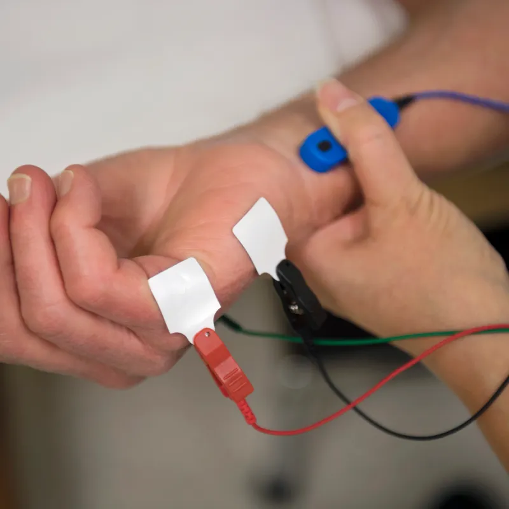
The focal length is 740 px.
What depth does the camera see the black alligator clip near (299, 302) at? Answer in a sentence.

As far as I can tell, the black alligator clip near (299, 302) is 12.8 inches from the camera.

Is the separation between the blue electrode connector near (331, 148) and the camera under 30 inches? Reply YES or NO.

YES

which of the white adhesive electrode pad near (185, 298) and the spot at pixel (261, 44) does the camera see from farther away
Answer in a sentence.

Looking at the white adhesive electrode pad near (185, 298) and the spot at pixel (261, 44), the one further back is the spot at pixel (261, 44).

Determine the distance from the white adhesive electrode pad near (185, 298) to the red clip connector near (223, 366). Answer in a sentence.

The white adhesive electrode pad near (185, 298) and the red clip connector near (223, 366) sit about 1.2 inches from each other.

